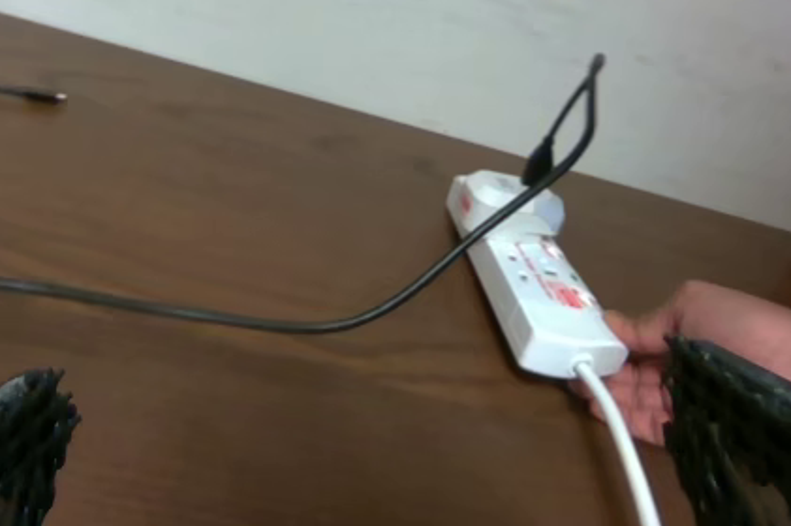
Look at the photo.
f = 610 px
- What's the distance from my viewpoint to the white power strip located at (560, 335)? No need to be exact.
- Around 32 centimeters
- Give the horizontal offset in the image from the fingertips to the white power strip located at (560, 335). No need to be exact.
- 11 centimeters right
